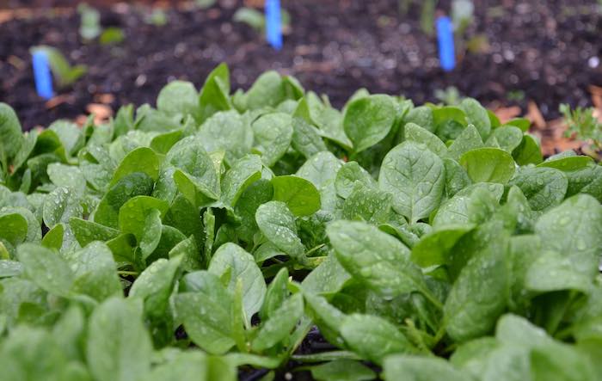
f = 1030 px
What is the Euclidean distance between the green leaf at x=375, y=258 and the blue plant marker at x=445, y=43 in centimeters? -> Close to 111.6 centimetres.
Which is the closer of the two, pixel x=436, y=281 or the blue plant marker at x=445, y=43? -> Pixel x=436, y=281, it seems.
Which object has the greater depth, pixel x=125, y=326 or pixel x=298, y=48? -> Pixel x=298, y=48 is more distant.
